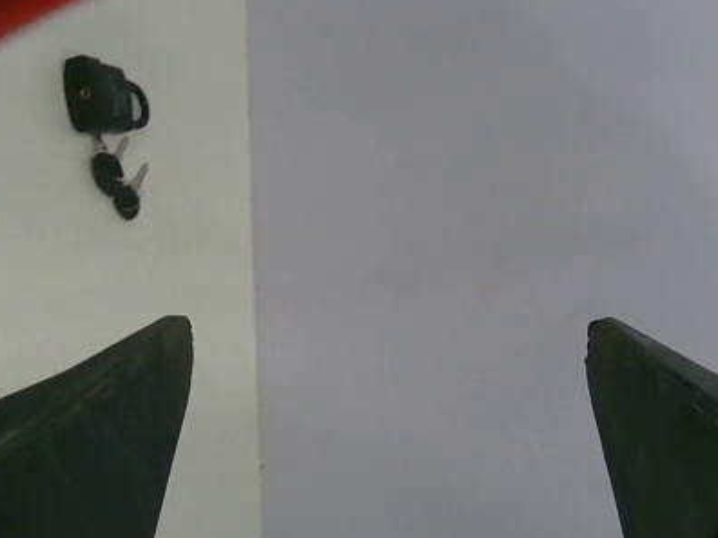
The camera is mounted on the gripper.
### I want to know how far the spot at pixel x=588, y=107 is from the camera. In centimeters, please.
67 centimeters

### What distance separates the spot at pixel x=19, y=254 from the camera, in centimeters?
48 centimeters

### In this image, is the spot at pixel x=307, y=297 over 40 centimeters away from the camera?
yes

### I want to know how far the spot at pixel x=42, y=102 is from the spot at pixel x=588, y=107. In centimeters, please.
47 centimeters

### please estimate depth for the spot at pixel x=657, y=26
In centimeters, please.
65 centimeters

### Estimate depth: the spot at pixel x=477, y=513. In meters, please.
0.65 meters

